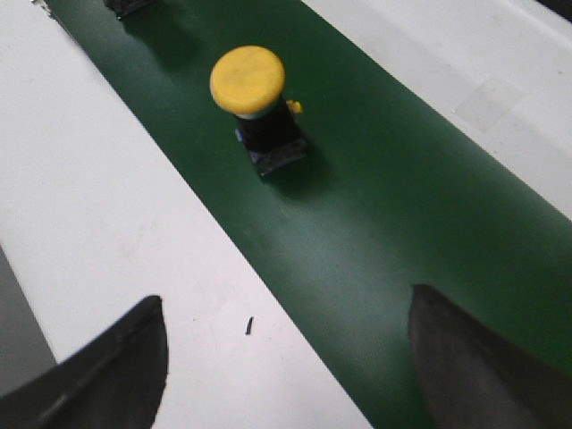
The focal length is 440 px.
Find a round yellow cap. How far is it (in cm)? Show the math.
Location: (247, 78)
Endpoints: (210, 79), (284, 79)
Apparent size = 284 − 210 = 74 px
Actual size ≈ 3.2 cm
Depth = focal length × actual size / apparent size = 440 × 3.2 / 74 = 19.0 cm
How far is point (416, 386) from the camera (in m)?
0.220
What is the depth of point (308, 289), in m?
0.247
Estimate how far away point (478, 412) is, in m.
0.080
